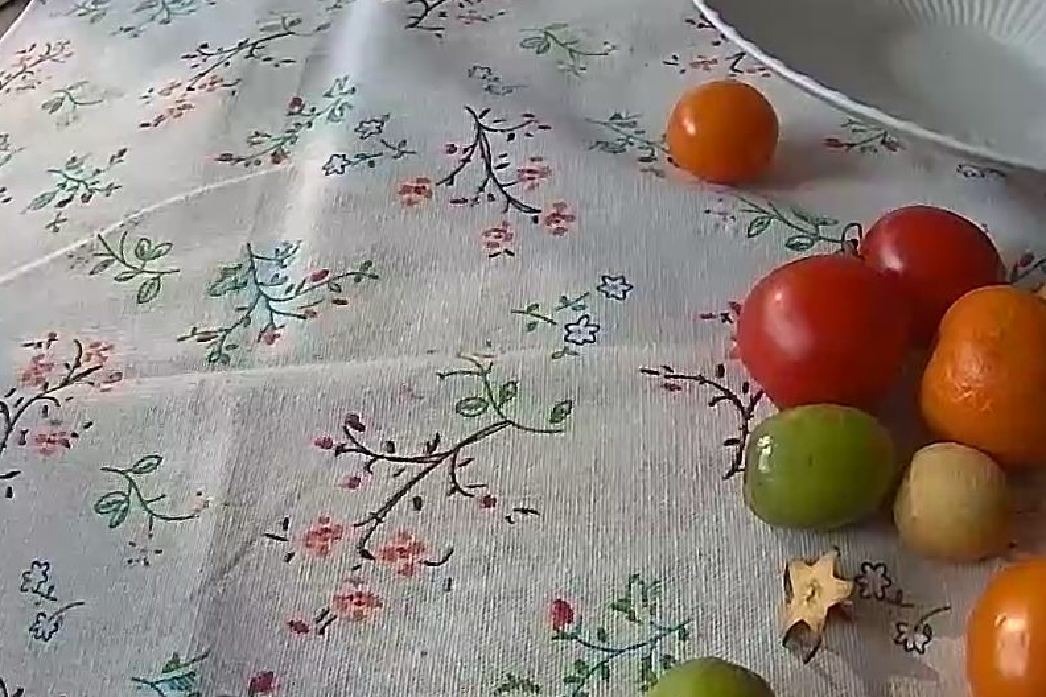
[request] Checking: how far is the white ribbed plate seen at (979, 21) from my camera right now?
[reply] I'd estimate 31.5 centimeters.
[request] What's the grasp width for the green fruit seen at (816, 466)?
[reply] Approximately 3.4 centimeters.
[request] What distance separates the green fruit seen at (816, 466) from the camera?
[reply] Its depth is about 19.7 centimeters.
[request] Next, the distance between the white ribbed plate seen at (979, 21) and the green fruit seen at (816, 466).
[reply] That's roughly 23.0 centimeters.
